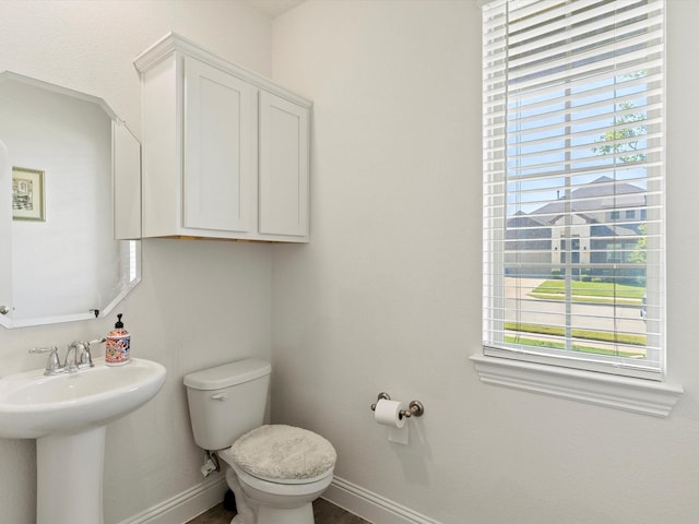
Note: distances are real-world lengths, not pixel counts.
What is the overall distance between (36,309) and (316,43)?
5.96 feet

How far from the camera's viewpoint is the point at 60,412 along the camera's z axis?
1160mm

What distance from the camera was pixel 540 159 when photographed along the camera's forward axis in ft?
4.80

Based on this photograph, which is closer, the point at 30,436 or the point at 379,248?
the point at 30,436

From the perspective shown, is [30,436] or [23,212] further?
[23,212]

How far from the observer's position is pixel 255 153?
186 centimetres

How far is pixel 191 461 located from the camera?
1.94 meters

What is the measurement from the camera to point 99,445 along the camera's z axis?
4.67ft

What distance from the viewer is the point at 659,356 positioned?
4.09 feet

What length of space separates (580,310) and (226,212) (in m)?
1.47

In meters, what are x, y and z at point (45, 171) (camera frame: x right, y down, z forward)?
(-1.16, -0.34, 1.49)

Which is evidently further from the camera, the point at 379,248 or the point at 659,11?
the point at 379,248

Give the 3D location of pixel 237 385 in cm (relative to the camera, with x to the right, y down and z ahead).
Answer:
(-54, 60, 189)

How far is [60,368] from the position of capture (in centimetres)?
145

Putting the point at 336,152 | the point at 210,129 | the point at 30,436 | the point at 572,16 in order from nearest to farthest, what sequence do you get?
the point at 30,436
the point at 572,16
the point at 210,129
the point at 336,152

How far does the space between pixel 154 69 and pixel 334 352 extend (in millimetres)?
1553

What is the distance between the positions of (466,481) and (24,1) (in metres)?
2.53

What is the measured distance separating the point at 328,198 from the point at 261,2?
1196 millimetres

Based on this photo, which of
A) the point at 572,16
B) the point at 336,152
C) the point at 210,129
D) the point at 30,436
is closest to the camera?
the point at 30,436

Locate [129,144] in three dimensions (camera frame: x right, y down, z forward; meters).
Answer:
(-0.96, -0.51, 1.70)

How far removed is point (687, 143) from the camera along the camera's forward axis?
3.89ft

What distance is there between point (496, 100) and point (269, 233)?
3.82 feet

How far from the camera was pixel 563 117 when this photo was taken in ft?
4.67
